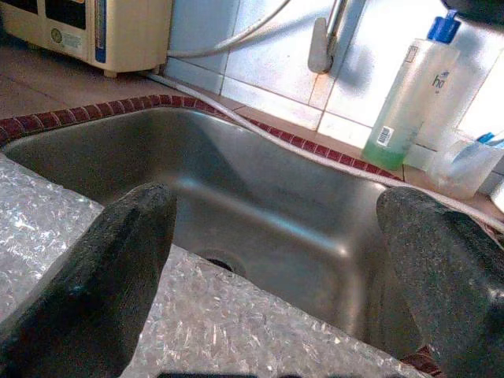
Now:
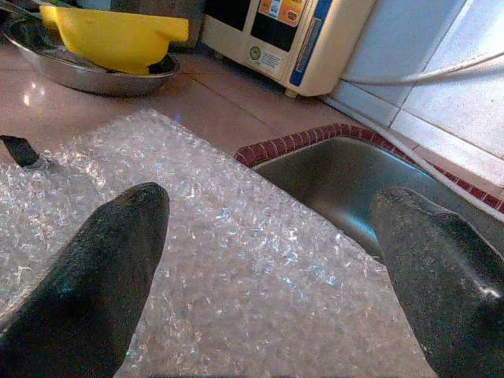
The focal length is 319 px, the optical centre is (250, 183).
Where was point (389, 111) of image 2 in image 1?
[216, 79]
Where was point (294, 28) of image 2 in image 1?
[83, 4]
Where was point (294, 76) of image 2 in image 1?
[98, 53]
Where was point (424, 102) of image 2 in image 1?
[240, 66]
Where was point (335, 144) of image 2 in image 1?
[154, 115]
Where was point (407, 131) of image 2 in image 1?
[235, 96]
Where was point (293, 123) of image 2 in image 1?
[98, 97]
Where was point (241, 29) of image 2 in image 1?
[36, 12]
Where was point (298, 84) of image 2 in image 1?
[104, 61]
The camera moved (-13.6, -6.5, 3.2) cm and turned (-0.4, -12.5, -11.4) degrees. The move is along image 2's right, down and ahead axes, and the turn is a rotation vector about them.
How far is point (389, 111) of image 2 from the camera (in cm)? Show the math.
Same point in image 1: (216, 79)
Lens distortion: small
Corrected for the turn = (216, 79) rotated by (0.4, 12.5, 11.4) degrees = (307, 78)
Shift in x = 307 - 389 = -82 px
Pixels from centre = 307 - 250 = 57 px
Depth = (focal length * move right - pixels from centre * move ahead) / shift = (319 * (-13.6) - 57 * 3.2) / (-82) = (-4338.4 - 182.4) / (-82) = -4520.8 / (-82) = 55.1 cm
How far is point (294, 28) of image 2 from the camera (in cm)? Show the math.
Same point in image 1: (83, 4)
Lens distortion: small
Corrected for the turn = (83, 4) rotated by (0.4, 12.5, 11.4) degrees = (198, -7)
Shift in x = 198 - 294 = -96 px
Pixels from centre = 198 - 250 = -52 px
Depth = (focal length * move right - pixels from centre * move ahead) / shift = (319 * (-13.6) - (-52) * 3.2) / (-96) = (-4338.4 - (-166.4)) / (-96) = -4172 / (-96) = 43.5 cm
